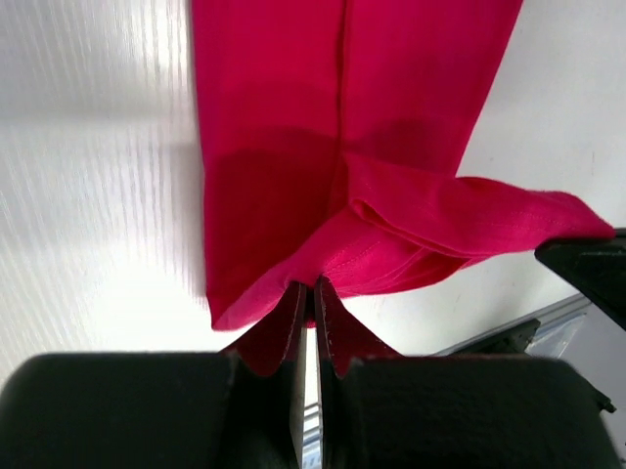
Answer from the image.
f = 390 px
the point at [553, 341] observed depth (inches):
27.6
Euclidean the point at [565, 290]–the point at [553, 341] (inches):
5.8
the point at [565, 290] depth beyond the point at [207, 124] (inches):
16.2
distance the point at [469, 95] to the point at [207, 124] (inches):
7.5
